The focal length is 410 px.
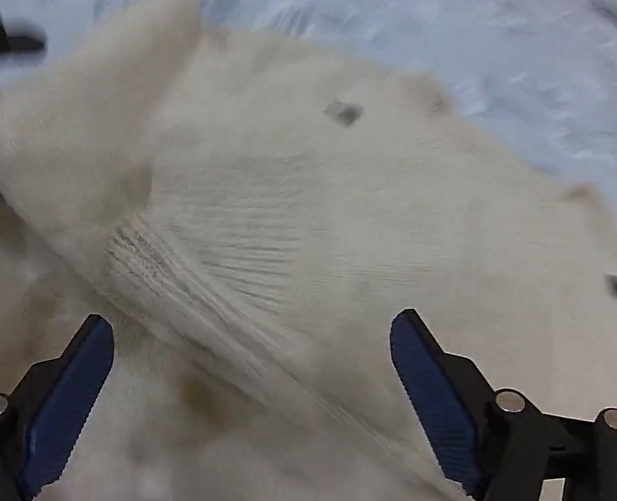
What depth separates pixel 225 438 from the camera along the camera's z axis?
0.472ft

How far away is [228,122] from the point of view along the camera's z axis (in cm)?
21.9

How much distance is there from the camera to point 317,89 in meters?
0.26

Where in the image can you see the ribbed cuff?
(186, 271)

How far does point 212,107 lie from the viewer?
222mm

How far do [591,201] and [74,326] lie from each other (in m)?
0.36

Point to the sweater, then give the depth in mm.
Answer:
(286, 198), 205 mm

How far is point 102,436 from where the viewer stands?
131 millimetres

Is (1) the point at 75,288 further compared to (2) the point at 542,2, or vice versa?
(2) the point at 542,2

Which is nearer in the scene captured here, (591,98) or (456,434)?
(456,434)

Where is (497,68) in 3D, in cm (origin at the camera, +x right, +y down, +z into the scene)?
(19.3, -17.3, 34.4)

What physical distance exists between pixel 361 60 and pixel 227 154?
0.15 m

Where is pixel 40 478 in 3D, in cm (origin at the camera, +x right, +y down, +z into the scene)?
(-5.0, 4.7, 5.8)

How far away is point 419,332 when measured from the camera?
0.342 ft

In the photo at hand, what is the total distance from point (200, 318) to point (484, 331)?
13.8cm

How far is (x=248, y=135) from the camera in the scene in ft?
0.72

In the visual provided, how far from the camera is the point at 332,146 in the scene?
0.23m

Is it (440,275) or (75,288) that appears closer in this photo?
(75,288)
